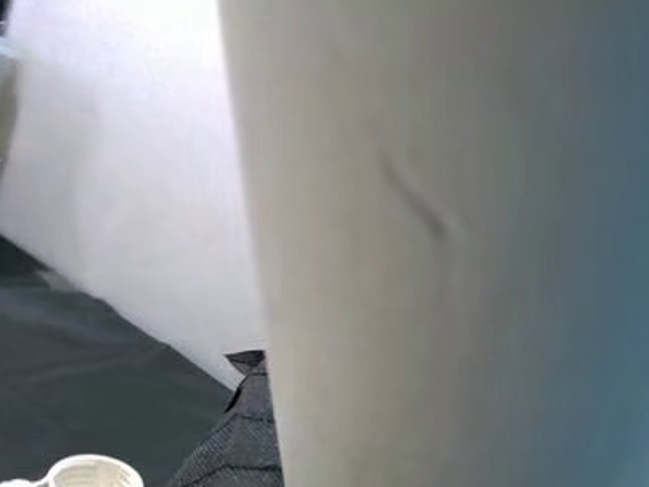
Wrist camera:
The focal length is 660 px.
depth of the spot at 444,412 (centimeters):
5.2
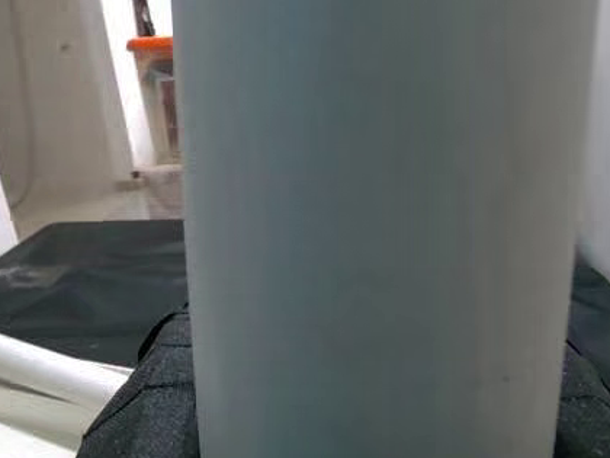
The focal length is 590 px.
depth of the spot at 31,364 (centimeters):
52.1
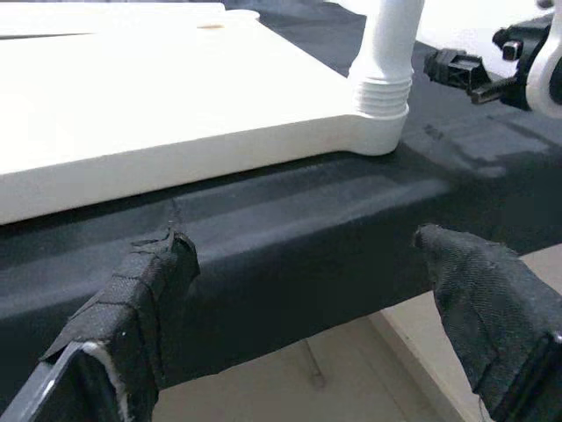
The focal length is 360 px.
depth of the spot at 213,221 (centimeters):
20.3
